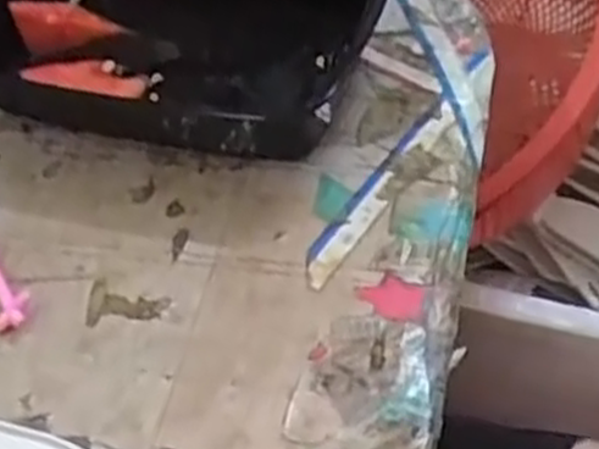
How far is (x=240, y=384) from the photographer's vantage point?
39.2 centimetres

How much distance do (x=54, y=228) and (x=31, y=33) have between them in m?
0.135

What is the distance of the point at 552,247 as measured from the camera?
2.545 feet

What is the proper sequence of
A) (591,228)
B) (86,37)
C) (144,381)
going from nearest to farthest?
(144,381), (86,37), (591,228)

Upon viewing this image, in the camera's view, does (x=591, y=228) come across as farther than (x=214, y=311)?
Yes

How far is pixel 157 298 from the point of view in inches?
16.76

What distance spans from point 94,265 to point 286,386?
112 millimetres

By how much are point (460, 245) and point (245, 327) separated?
0.330 feet

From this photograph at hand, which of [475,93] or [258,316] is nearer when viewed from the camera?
[258,316]

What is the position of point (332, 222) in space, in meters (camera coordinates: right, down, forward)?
(0.015, -0.001, 0.435)

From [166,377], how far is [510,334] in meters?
0.379

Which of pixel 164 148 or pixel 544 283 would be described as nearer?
pixel 164 148

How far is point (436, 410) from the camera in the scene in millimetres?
372

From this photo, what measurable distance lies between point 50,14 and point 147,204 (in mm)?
143

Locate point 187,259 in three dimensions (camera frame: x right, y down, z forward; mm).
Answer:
(-49, 15, 435)

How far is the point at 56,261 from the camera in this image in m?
0.447

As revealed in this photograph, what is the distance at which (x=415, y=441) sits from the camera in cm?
36.4

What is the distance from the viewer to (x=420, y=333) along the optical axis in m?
0.390

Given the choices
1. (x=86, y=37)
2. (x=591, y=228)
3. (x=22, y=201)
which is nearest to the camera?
(x=22, y=201)

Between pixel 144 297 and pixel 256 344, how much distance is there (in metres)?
0.058

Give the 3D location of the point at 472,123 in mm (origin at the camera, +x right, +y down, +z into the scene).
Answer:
(87, -51, 469)

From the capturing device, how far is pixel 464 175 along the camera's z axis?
1.453 feet

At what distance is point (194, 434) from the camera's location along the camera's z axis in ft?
1.253
